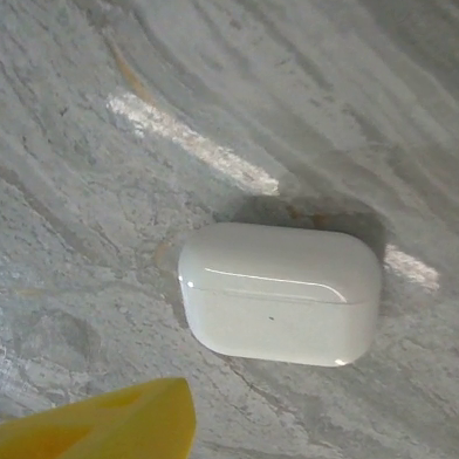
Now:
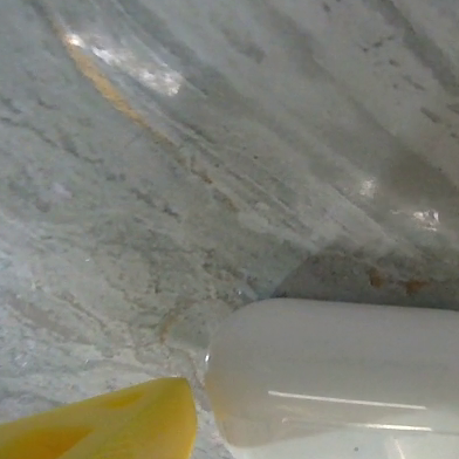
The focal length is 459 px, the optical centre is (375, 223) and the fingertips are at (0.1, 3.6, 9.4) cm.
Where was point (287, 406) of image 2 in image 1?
[224, 281]
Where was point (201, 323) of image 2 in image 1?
[182, 248]
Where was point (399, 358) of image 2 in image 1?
[298, 252]
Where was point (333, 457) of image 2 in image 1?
[256, 324]
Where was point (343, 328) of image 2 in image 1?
[265, 235]
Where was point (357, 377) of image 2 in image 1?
[270, 262]
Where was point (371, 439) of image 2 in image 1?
[280, 308]
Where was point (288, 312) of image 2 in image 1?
[232, 228]
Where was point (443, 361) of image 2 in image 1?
[326, 255]
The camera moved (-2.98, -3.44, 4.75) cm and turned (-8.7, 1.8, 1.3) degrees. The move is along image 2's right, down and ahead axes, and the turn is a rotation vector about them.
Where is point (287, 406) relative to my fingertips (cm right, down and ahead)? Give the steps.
Match in image 1: (224, 281)
Lens distortion: small
Without the rotation = (224, 281) rotated by (8.7, -1.8, -1.3) degrees = (210, 215)
Disparity in y = 215 - 406 = -191 px
Pixels from centre = 215 - 223 = -8 px
Depth = (focal length * move down - pixels from centre * move ahead) / disparity = (459 * (-3.44) - (-8) * 4.75) / (-191) = (-1578.96 - (-38)) / (-191) = -1540.96 / (-191) = 8.1 cm
Right of the camera = (x - centre x) * depth / focal length = (287 - 375) * 8.1 / 459 = -1.6 cm
Down from the camera = (y - centre y) * depth / focal length = (406 - 223) * 8.1 / 459 = 3.2 cm
Offset = (right, down, depth) - fingertips = (-1.6, 3.2, 8.1) - (0.1, 3.6, 9.4) = (-1.7, -0.4, -1.3) cm
Between the fingers? yes
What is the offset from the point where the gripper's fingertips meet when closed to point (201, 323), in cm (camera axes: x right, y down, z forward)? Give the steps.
Match in image 1: (182, 248)
Lens distortion: small
Without the rotation = (182, 248) rotated by (8.7, -1.8, -1.3) degrees = (164, 183)
Disparity in y = 183 - 323 = -140 px
Pixels from centre = 183 - 223 = -40 px
Depth = (focal length * move down - pixels from centre * move ahead) / disparity = (459 * (-3.44) - (-40) * 4.75) / (-140) = (-1578.96 - (-190)) / (-140) = -1388.96 / (-140) = 9.9 cm
Right of the camera = (x - centre x) * depth / focal length = (201 - 375) * 9.9 / 459 = -3.8 cm
Down from the camera = (y - centre y) * depth / focal length = (323 - 223) * 9.9 / 459 = 2.2 cm
Offset = (right, down, depth) - fingertips = (-3.8, 2.2, 9.9) - (0.1, 3.6, 9.4) = (-3.9, -1.4, 0.5) cm
Between the fingers? maybe
